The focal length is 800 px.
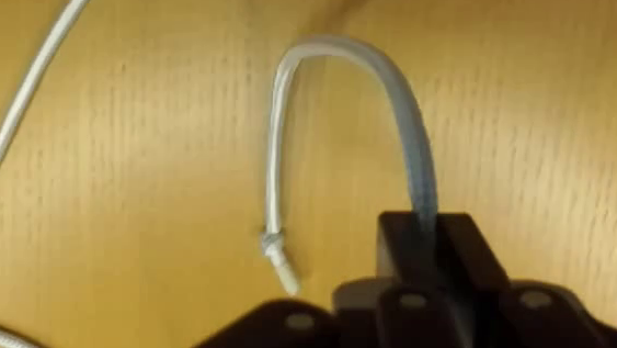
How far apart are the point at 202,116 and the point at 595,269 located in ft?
0.608

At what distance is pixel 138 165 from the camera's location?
1.170 ft

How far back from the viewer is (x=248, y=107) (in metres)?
0.347

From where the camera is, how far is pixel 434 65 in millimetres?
337

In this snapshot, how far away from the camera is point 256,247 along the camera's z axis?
36.5 centimetres

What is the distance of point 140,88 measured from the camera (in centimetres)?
34.7

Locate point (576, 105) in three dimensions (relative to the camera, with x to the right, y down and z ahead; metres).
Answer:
(0.112, -0.029, 0.339)

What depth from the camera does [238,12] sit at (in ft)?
1.101

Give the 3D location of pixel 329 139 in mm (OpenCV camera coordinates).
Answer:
(9, -15, 349)

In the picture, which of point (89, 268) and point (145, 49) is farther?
point (89, 268)

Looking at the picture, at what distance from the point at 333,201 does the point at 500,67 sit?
9.1 cm

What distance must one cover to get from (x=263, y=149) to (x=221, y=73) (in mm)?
38

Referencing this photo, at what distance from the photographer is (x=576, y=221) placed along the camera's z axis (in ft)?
1.159

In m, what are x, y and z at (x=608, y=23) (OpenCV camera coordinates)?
(0.122, -0.061, 0.329)

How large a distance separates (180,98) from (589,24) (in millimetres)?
173

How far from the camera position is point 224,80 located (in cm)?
34.4

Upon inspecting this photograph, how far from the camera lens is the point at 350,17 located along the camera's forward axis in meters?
0.334

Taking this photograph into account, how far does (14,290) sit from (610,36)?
0.946 ft

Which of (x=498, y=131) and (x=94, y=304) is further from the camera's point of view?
(x=94, y=304)

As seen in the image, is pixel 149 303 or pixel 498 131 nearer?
pixel 498 131

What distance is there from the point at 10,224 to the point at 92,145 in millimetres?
56
